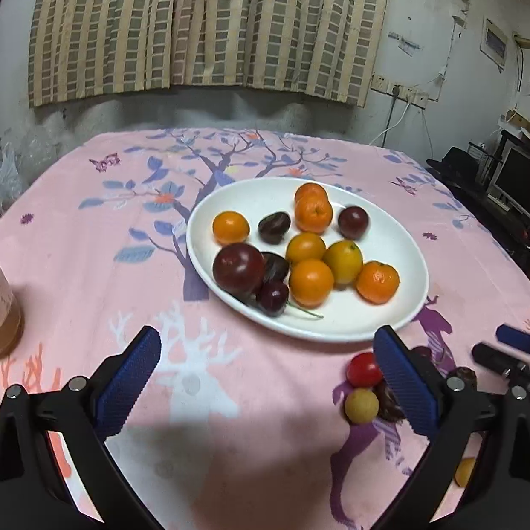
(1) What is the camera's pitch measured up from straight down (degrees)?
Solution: 46
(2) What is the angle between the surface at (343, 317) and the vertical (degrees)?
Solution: 87
